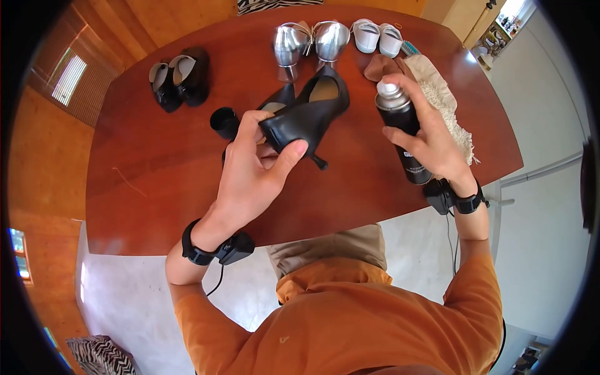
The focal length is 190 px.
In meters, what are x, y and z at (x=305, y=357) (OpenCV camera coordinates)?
(0.004, 0.178, 0.140)

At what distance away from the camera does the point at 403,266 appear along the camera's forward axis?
40.34 inches

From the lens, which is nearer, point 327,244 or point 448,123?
point 448,123

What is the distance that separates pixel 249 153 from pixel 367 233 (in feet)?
1.554

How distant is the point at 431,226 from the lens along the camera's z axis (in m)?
1.038

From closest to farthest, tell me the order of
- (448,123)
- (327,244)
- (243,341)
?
(243,341)
(448,123)
(327,244)

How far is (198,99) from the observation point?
384 millimetres

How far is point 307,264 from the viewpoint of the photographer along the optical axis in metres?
0.484

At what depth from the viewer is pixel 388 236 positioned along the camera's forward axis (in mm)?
1032

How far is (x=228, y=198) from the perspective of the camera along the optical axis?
17.3cm

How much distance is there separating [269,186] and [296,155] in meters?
0.042

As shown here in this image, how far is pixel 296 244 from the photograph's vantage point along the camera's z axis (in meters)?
0.531

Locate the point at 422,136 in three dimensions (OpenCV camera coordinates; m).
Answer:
(0.139, -0.057, 0.187)

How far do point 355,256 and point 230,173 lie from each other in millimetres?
456

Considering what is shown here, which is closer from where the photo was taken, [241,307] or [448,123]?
[448,123]

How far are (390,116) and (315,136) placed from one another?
0.096m

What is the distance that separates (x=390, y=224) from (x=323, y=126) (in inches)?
39.19

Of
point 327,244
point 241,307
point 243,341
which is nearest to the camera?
point 243,341

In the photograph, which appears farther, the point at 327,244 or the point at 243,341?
the point at 327,244

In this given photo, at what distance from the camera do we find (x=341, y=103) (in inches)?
10.00

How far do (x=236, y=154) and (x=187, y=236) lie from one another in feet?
0.415

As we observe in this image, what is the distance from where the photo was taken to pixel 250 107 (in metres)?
0.394

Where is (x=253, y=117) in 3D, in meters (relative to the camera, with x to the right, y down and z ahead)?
(-0.047, -0.065, 0.174)
